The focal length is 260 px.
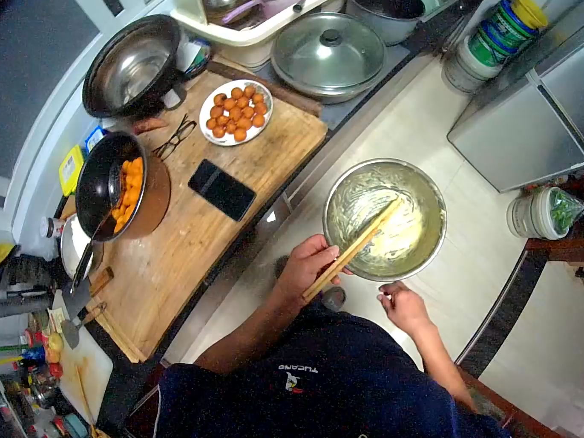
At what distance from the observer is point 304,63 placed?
1.914 feet

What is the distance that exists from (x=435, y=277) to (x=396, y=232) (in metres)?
1.422

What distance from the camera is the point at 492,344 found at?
115.6cm

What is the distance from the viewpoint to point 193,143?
1.980 ft

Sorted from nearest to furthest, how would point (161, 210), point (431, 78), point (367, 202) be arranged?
point (367, 202), point (161, 210), point (431, 78)

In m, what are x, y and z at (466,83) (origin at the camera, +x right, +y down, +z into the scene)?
(1.080, -0.907, 1.246)

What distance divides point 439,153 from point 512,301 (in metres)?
1.114

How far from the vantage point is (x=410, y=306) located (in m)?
0.417

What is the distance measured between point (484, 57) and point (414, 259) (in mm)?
1493

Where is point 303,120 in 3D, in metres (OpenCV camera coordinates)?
(0.020, -0.229, 0.583)

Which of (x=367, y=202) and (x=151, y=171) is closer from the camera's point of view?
(x=367, y=202)

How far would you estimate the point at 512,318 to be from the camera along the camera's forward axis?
1151 mm

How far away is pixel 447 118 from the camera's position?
1.389 m

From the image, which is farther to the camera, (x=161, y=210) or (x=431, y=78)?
(x=431, y=78)

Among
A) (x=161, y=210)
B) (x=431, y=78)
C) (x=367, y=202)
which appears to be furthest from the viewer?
(x=431, y=78)

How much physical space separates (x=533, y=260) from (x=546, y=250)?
0.128 meters

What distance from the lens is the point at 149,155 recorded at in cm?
59.7

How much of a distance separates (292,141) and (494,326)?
163.6 cm

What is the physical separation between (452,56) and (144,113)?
1776 millimetres

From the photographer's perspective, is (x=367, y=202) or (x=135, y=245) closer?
(x=367, y=202)

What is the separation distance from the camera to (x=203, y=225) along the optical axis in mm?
575

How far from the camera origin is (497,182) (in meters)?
1.266

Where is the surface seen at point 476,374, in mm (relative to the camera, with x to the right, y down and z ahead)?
(1134, 1024, 1143)
